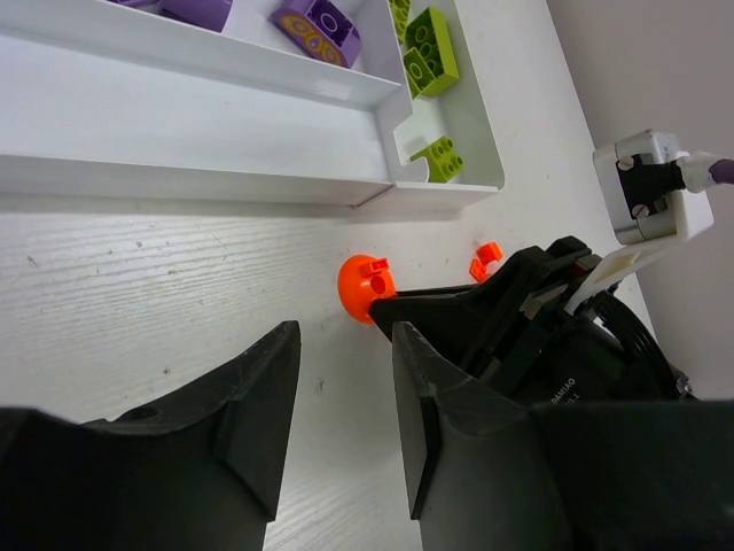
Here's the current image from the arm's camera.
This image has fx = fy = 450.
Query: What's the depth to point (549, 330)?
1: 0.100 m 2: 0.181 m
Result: 2
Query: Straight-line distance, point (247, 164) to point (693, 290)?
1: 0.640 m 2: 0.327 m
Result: 1
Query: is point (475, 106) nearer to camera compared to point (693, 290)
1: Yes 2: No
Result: 1
